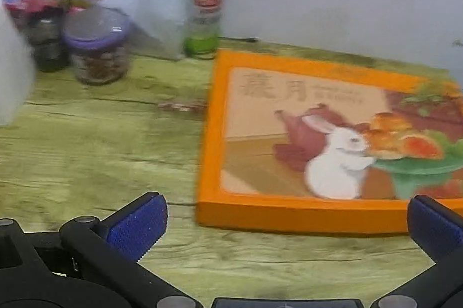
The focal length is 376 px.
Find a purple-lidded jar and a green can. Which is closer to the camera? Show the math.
Purple-lidded jar: pixel (99, 45), depth ≈ 46.7 cm
Green can: pixel (205, 1), depth ≈ 54.2 cm
Compare the depths: 46.7 < 54.2
Closer to the camera: purple-lidded jar
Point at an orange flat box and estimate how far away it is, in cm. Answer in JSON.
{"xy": [346, 140], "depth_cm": 44.4}
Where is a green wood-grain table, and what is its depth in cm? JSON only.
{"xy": [51, 161], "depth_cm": 39.9}
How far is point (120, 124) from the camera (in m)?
0.467
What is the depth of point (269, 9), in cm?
62.9
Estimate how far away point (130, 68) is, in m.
0.553
